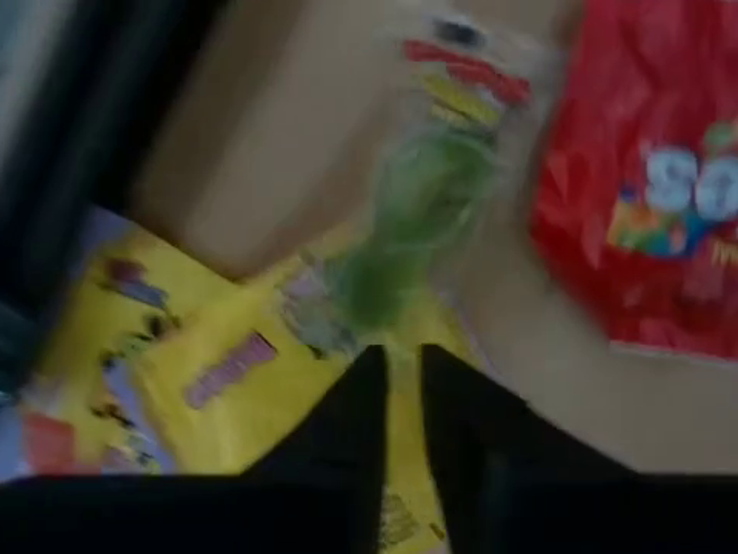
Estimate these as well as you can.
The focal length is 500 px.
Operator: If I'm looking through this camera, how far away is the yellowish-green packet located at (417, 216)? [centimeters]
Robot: 11.0 cm
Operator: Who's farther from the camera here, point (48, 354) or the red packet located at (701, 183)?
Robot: point (48, 354)
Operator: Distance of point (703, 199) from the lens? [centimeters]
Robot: 9.5 cm
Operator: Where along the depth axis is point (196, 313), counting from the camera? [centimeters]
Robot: 11.2 cm
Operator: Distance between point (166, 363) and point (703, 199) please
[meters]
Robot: 0.116 m
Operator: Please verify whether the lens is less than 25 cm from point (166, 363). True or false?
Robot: true
